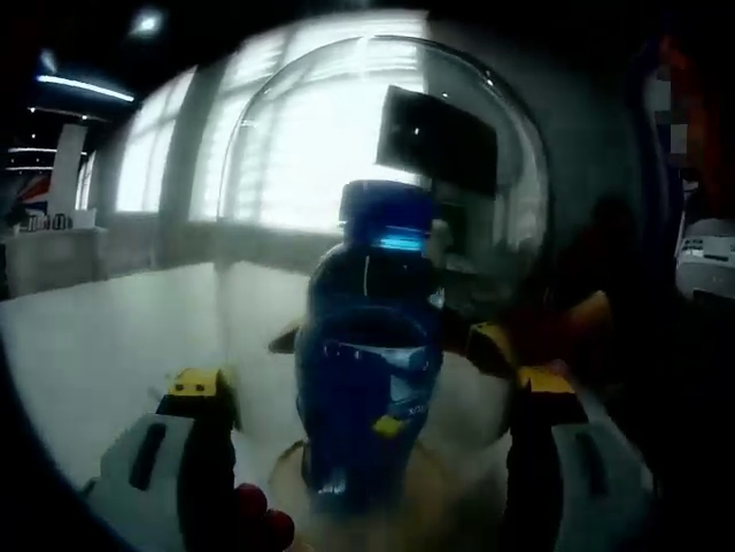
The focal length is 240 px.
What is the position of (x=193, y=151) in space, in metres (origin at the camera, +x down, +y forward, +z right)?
(-1.070, 1.621, -1.679)

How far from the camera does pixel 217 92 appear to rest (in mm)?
1546

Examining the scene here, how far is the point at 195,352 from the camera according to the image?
0.287 m

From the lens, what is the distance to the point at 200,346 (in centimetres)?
30.7

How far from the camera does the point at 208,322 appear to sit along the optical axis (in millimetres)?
395

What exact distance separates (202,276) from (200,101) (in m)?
2.302

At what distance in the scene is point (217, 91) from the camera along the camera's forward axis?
60.86 inches

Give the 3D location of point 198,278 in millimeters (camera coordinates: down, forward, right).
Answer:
(44, 664, -589)

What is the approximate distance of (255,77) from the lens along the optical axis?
144.8 centimetres

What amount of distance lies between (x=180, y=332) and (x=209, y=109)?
93.57 inches

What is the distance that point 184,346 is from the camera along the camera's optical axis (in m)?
0.289

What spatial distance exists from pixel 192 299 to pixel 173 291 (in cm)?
9.6

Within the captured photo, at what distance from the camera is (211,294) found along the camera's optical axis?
55.0 cm

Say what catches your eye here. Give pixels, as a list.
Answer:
- clear glass dome cover (379, 138)
- white table (92, 357)
- blue Mizone bottle (368, 391)
